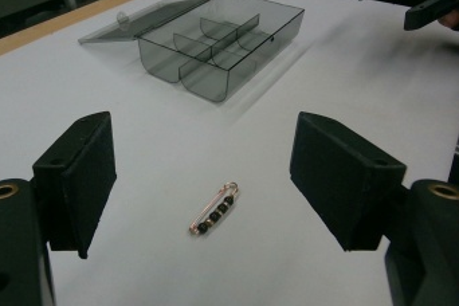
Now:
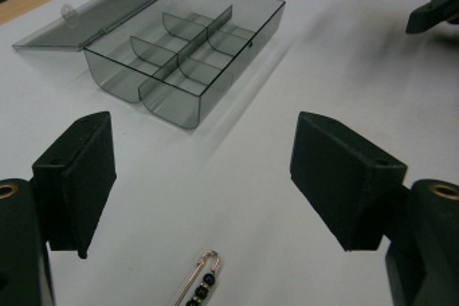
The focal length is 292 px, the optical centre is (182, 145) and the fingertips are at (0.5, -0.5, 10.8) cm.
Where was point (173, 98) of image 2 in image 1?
[208, 78]
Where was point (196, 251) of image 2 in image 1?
[219, 183]
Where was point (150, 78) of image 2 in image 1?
[190, 58]
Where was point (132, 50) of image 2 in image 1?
[174, 45]
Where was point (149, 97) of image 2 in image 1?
[188, 77]
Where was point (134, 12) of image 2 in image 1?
[178, 14]
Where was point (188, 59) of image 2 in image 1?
[221, 51]
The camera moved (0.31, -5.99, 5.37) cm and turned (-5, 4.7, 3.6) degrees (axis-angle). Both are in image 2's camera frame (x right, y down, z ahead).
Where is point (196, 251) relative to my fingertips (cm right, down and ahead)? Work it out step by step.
Match in image 1: (219, 183)
Lens distortion: small
Corrected for the turn = (219, 183) rotated by (5, -4.7, -3.6) degrees = (196, 156)
Parallax in y = 156 - 251 = -95 px
Pixels from centre = 156 - 145 = 11 px
Depth = (focal length × move down - pixels from centre × move ahead) / parallax = (292 × (-5.99) - 11 × 5.37) / (-95) = (-1749.08 - 59.07) / (-95) = -1808.15 / (-95) = 19.0 cm
Right of the camera = (x - centre x) × depth / focal length = (196 - 182) × 19.0 / 292 = 0.9 cm
Down from the camera = (y - centre y) × depth / focal length = (251 - 145) × 19.0 / 292 = 6.9 cm
From the fingertips = (right, down, depth) - fingertips = (0.9, 6.9, 19.0) - (0.5, -0.5, 10.8) = (0.4, 7.4, 8.2) cm
Would the fingertips close on that exact spot? no
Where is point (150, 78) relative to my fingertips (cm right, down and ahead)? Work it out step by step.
Match in image 1: (190, 58)
Lens distortion: small
Corrected for the turn = (190, 58) rotated by (5, -4.7, -3.6) degrees = (159, 30)
Parallax in y = 30 - 78 = -48 px
Pixels from centre = 30 - 145 = -115 px
Depth = (focal length × move down - pixels from centre × move ahead) / parallax = (292 × (-5.99) - (-115) × 5.37) / (-48) = (-1749.08 - (-617.55)) / (-48) = -1131.53 / (-48) = 23.6 cm
Right of the camera = (x - centre x) × depth / focal length = (150 - 182) × 23.6 / 292 = -2.6 cm
Down from the camera = (y - centre y) × depth / focal length = (78 - 145) × 23.6 / 292 = -5.4 cm
From the fingertips = (right, down, depth) - fingertips = (-2.6, -5.4, 23.6) - (0.5, -0.5, 10.8) = (-3.1, -4.9, 12.8) cm
Would the fingertips close on that exact spot? no
